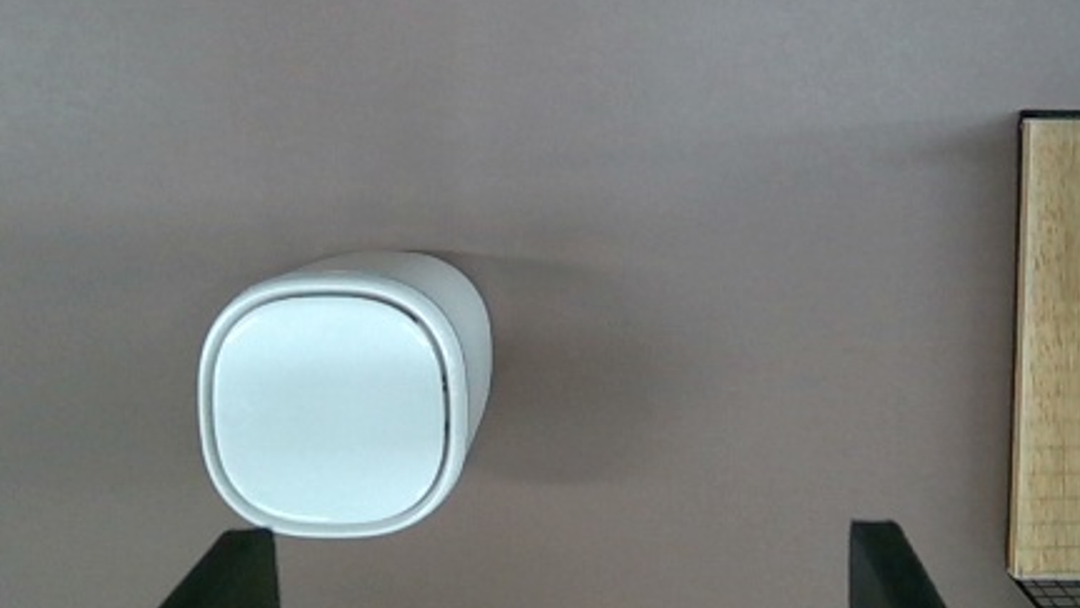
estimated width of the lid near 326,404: 120 mm
